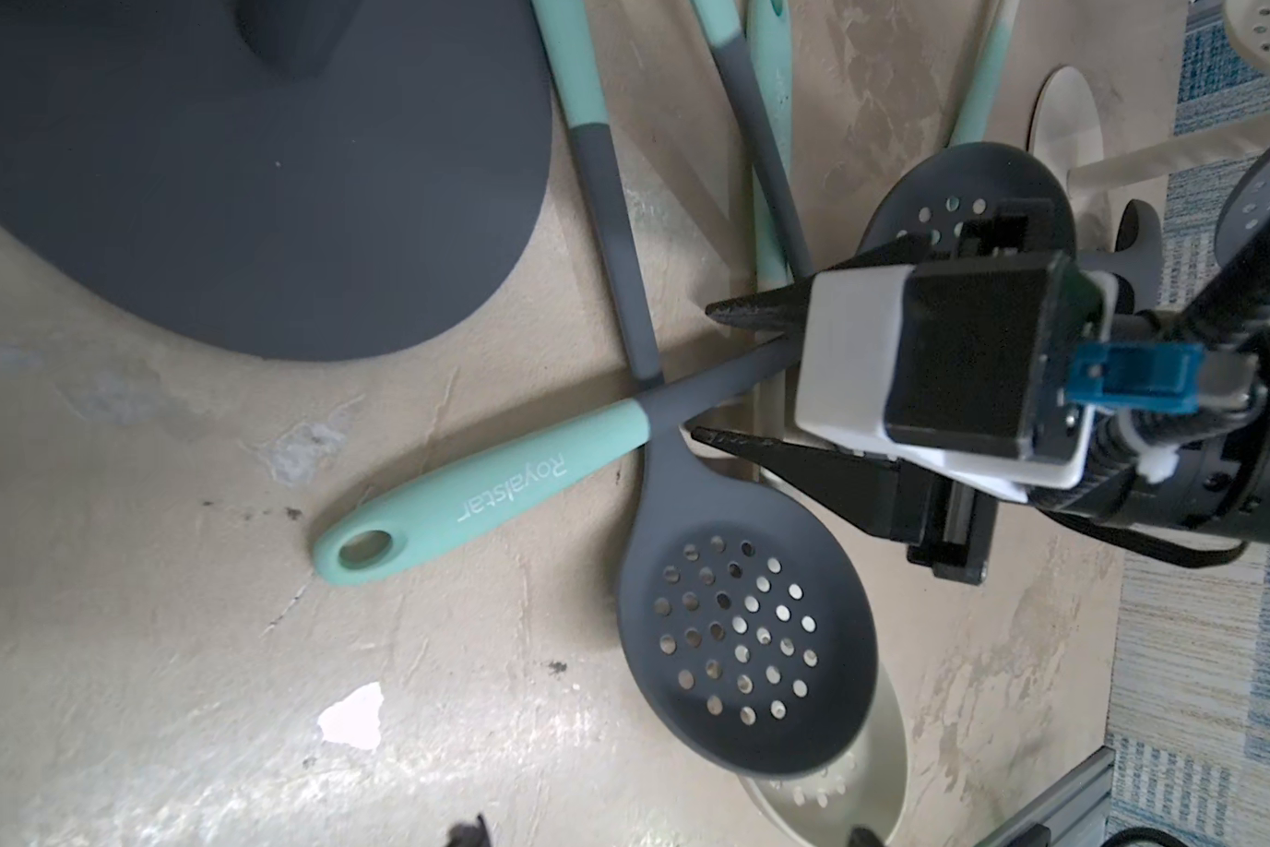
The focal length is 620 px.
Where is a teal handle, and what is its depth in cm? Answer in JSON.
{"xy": [472, 495], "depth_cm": 16.9}
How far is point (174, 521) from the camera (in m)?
0.14
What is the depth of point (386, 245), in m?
0.16
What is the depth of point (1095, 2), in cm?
44.6
